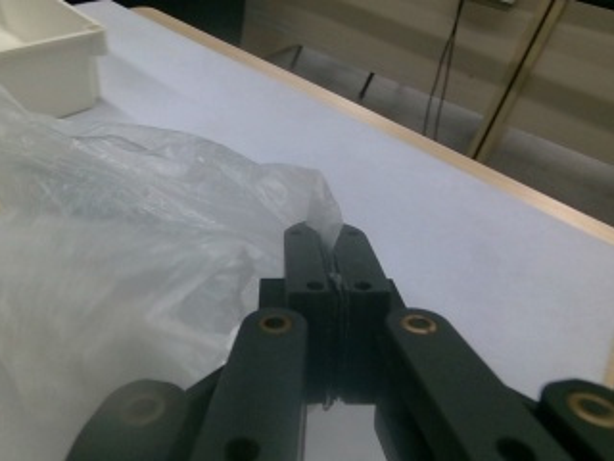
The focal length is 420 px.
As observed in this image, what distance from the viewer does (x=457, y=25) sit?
1.342 m

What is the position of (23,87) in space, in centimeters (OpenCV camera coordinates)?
(-25.2, -12.7, 35.4)

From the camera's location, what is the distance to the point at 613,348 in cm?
29.8

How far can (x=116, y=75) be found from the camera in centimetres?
47.4

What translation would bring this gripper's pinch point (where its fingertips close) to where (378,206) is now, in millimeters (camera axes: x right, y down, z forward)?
(60, -27, 257)

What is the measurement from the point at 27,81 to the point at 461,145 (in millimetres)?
1523

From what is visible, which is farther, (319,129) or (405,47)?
(405,47)

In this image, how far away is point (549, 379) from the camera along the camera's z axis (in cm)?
27.2

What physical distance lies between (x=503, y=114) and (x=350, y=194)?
1.273 meters

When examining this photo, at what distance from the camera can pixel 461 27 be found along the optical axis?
4.397 ft

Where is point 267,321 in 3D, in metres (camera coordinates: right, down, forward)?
(-0.007, 0.016, 0.072)

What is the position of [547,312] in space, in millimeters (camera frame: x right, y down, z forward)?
(174, 59, 311)

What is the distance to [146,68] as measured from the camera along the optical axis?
49.7 cm

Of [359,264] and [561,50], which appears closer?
[359,264]

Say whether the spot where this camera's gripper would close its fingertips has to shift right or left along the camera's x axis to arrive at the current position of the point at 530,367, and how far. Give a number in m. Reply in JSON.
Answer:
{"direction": "right", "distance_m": 0.141}

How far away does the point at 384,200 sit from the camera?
0.376 meters

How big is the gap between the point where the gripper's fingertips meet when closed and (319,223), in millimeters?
14

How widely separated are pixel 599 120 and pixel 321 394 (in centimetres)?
154.4

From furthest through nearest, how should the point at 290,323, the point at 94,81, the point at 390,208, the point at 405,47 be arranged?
1. the point at 405,47
2. the point at 94,81
3. the point at 390,208
4. the point at 290,323

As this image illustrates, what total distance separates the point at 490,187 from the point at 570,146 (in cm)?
120.3

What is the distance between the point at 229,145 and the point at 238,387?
37.1 cm

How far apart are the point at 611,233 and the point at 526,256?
0.382 ft

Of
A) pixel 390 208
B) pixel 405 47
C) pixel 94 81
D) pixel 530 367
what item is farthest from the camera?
pixel 405 47

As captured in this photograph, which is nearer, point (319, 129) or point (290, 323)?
point (290, 323)

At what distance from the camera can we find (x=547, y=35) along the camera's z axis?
4.098 ft

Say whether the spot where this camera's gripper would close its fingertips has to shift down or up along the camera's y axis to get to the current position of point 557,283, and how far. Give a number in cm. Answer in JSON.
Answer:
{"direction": "down", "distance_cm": 3.5}

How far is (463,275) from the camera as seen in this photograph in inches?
12.78
